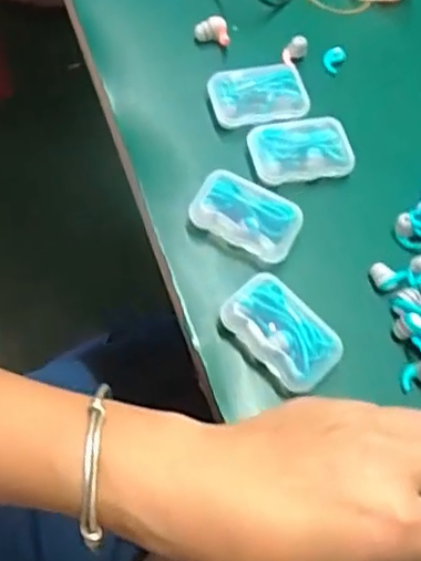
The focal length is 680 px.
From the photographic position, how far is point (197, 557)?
0.866ft

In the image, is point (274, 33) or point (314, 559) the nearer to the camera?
point (314, 559)

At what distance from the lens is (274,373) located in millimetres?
333

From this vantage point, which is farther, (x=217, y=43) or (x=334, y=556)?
(x=217, y=43)

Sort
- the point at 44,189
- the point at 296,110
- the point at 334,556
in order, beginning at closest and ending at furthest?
1. the point at 334,556
2. the point at 296,110
3. the point at 44,189

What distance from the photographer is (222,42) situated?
16.18 inches

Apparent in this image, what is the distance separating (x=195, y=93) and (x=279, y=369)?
0.564 ft

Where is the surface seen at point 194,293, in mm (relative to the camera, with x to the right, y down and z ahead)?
(-9, 6, 354)

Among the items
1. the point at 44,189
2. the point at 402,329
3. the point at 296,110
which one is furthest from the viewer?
the point at 44,189

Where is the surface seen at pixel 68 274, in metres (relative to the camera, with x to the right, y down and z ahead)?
(-0.244, -0.011, 1.149)

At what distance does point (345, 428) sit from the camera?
28.0 cm

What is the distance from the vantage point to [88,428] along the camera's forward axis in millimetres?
277

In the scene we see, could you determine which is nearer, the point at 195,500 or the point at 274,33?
the point at 195,500

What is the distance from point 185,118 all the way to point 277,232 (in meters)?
0.09

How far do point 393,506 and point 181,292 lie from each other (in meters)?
0.14

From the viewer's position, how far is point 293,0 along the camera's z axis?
433 mm

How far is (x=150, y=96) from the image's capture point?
403mm

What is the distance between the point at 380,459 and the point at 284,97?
0.21m

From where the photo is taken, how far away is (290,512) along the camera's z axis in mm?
260

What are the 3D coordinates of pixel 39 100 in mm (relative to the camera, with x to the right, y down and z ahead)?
(-297, -314, 1132)

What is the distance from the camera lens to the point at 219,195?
0.36 meters

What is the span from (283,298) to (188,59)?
0.549 ft
